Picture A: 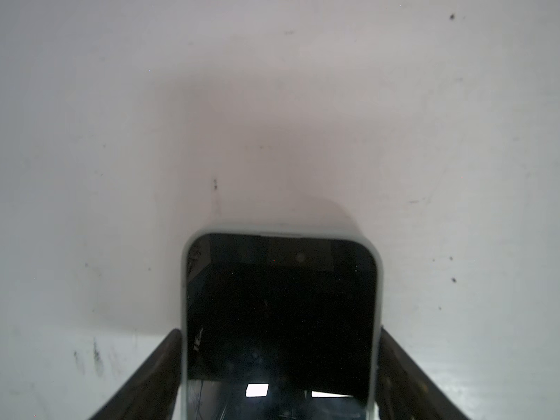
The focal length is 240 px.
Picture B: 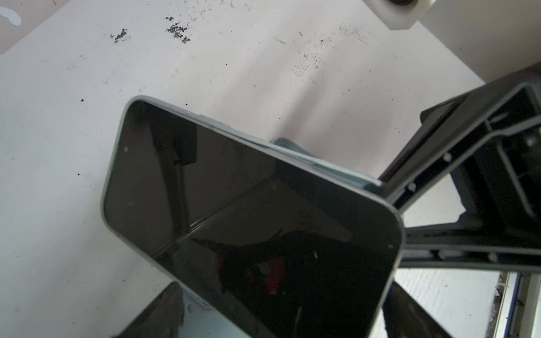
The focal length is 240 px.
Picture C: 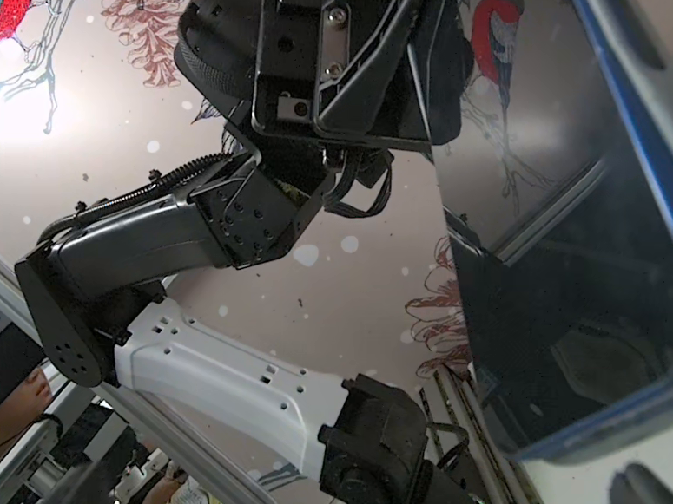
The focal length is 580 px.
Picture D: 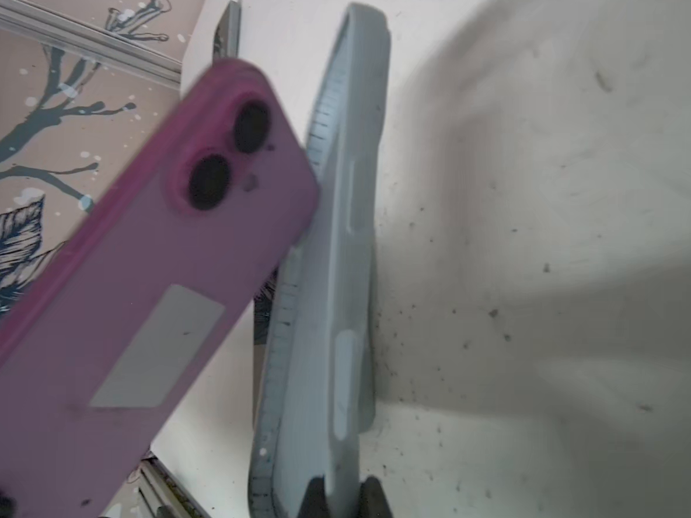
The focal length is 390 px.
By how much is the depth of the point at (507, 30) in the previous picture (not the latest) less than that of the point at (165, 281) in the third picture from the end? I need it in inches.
5.3 in
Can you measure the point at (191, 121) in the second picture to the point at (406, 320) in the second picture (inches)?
4.2 in
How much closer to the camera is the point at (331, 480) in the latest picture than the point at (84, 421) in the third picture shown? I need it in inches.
34.3 in
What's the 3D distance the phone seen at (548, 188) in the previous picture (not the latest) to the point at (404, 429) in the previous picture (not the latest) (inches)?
16.0 in
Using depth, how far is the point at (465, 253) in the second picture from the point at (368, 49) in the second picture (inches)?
12.4 in
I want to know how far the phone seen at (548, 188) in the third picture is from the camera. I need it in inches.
4.1 in
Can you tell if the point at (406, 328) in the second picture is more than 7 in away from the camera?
no
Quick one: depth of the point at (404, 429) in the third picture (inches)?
19.1 in
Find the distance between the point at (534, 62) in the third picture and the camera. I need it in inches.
4.2 in
